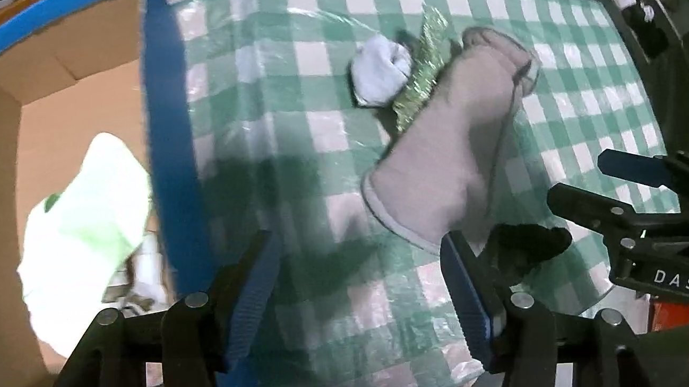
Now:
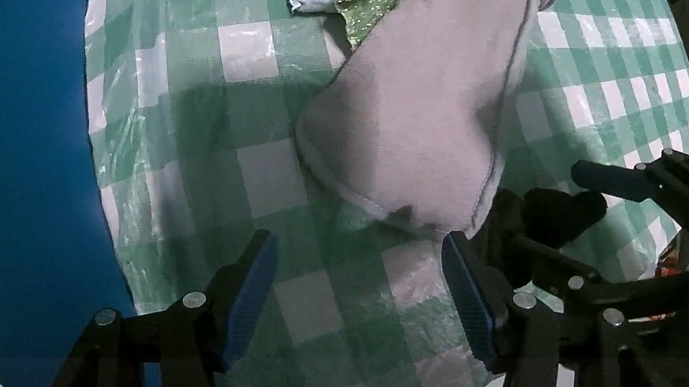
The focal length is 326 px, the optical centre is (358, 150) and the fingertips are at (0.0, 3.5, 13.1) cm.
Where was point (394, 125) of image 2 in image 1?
[428, 183]
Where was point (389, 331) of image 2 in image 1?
[425, 323]
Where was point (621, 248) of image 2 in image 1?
[591, 268]
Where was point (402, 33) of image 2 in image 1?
[431, 123]
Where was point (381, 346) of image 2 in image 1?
[419, 334]
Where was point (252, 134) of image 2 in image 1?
[334, 187]
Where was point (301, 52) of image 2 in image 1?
[362, 133]
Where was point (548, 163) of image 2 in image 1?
[530, 208]
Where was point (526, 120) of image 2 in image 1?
[513, 178]
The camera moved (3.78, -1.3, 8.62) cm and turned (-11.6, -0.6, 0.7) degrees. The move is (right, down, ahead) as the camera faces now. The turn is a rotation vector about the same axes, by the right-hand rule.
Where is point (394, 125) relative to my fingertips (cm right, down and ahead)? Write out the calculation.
Match in image 1: (428, 183)
Lens distortion: small
Without the rotation = (428, 183) rotated by (11.6, 0.6, -0.7) degrees = (432, 116)
Parallax in x = 432 − 394 = 38 px
Pixels from centre = 432 − 358 = 74 px
Depth = (focal length × move right − pixels from centre × move ahead) / parallax = (326 × 3.78 − 74 × 8.62) / 38 = (1232.28 − 637.88) / 38 = 594.4 / 38 = 15.6 cm
Right of the camera = (x − centre x) × depth / focal length = (394 − 358) × 15.6 / 326 = 1.7 cm
Down from the camera = (y − centre y) × depth / focal length = (125 − 150) × 15.6 / 326 = -1.2 cm
From the fingertips = (right, down, depth) − fingertips = (1.7, -1.2, 15.6) − (0.0, 3.5, 13.1) = (1.7, -4.7, 2.5) cm
Would closing now pinch that exact spot? no
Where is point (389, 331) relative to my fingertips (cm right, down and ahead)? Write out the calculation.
Match in image 1: (425, 323)
Lens distortion: too large to triangulate
Depth ≈ 15.7 cm
Right of the camera ≈ 1.7 cm
Down from the camera ≈ 9.8 cm
From the fingertips = (right, down, depth) − fingertips = (1.7, 9.8, 15.7) − (0.0, 3.5, 13.1) = (1.7, 6.3, 2.6) cm
Would closing now pinch that exact spot? no
